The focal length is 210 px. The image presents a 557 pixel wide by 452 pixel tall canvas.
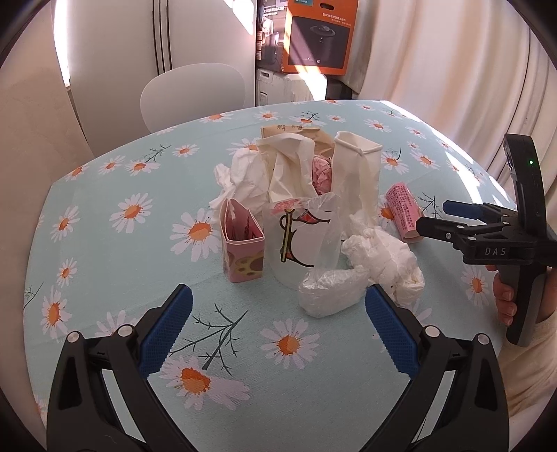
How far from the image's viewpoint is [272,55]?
80.9 cm

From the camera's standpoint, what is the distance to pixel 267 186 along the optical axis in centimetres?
17.5

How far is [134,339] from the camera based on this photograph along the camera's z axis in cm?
6.0

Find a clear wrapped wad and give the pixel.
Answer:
(331, 296)

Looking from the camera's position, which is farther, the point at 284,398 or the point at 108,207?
the point at 108,207

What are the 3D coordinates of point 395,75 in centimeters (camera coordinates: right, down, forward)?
(58.7, -74.9, 74.6)

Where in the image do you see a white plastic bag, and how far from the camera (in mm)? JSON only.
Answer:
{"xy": [299, 239], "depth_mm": 139}

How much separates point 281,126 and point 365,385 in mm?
281

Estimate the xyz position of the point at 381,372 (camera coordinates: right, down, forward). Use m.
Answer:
(0.080, 0.114, 0.123)

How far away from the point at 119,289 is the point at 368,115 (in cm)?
57.5

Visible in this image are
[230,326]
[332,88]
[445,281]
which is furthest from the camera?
[332,88]

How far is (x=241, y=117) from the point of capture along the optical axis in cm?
37.4

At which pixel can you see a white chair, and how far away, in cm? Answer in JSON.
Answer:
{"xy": [195, 93], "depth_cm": 62.0}

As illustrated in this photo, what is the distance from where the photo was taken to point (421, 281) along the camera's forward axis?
135 mm

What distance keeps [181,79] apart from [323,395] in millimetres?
876

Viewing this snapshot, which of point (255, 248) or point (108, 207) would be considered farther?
point (108, 207)

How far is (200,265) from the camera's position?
17.6 centimetres

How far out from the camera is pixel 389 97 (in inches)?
33.63

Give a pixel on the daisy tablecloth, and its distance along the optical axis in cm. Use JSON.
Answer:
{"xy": [104, 243], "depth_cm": 17.8}

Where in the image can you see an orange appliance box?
(320, 35)

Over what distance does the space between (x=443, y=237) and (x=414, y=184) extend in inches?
6.28

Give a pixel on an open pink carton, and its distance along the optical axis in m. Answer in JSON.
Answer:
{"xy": [241, 250], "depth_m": 0.130}

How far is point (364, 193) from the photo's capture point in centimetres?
17.8
